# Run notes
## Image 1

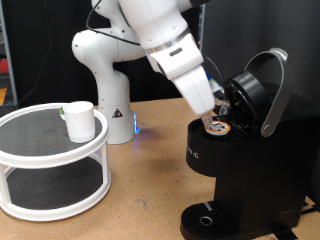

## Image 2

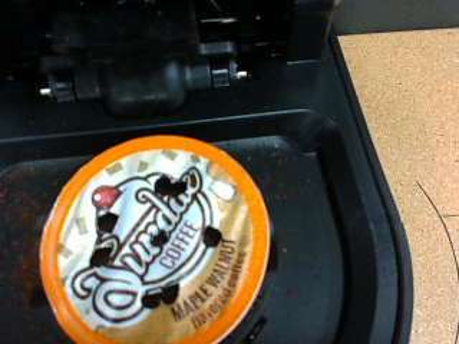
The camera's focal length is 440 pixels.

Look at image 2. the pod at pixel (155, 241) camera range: 9.7 cm
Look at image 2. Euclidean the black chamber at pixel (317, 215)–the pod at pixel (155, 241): 4.5 cm
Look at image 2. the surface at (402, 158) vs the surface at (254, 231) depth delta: 33.4 cm
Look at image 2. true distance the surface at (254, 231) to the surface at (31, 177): 6.5 cm
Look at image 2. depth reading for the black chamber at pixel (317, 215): 11.8 cm
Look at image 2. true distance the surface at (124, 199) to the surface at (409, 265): 6.8 cm
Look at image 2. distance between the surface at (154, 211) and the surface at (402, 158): 37.9 cm
